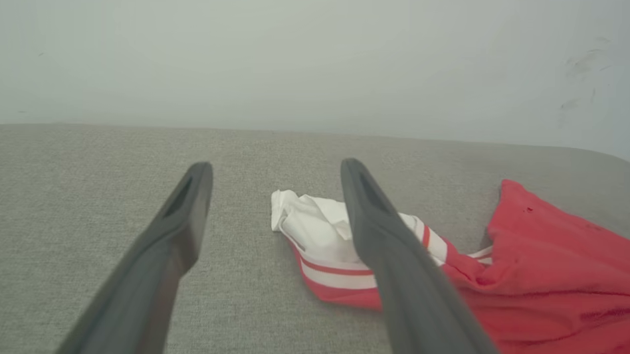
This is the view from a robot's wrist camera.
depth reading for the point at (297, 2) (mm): 520
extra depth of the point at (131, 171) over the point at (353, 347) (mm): 109
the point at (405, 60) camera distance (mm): 611
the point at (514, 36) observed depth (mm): 622
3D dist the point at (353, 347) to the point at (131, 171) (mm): 262
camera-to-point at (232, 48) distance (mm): 542
